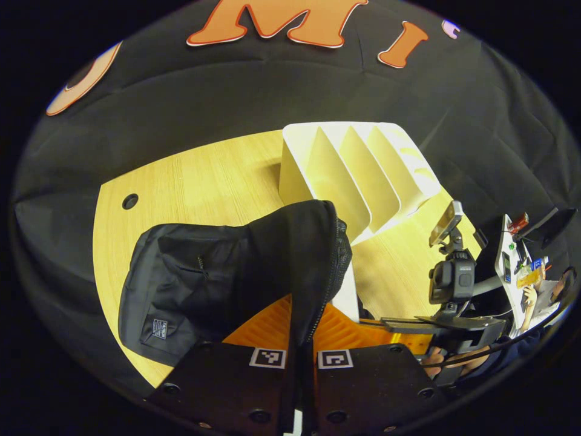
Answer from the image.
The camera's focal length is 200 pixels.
1. Of the two, the spot at x=201, y=197 and the spot at x=425, y=210, which one is farther back?
The spot at x=425, y=210
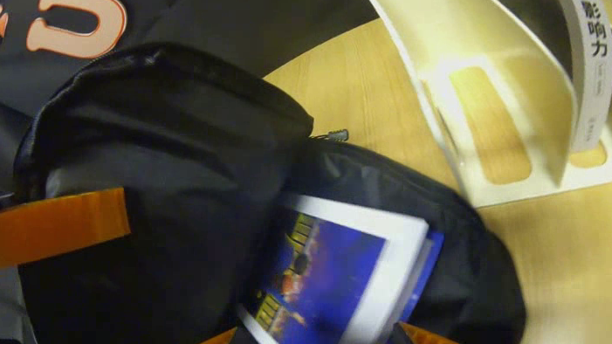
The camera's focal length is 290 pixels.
2. Of the two, the spot at x=528, y=251 and the spot at x=509, y=92, which one is farther back?
The spot at x=509, y=92
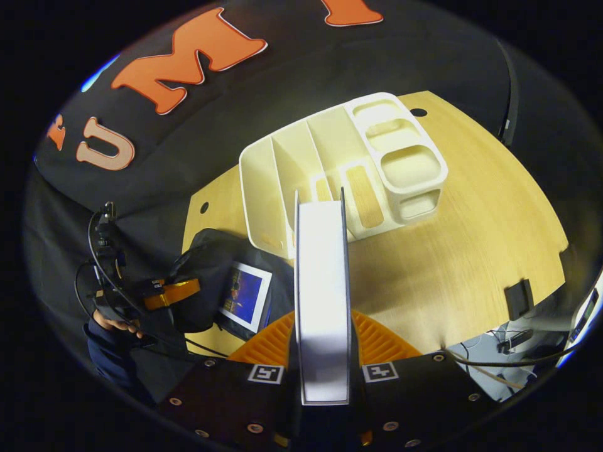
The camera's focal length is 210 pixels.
3. Of the two, the spot at x=237, y=185 and the spot at x=416, y=150, which one is farther back?
The spot at x=237, y=185
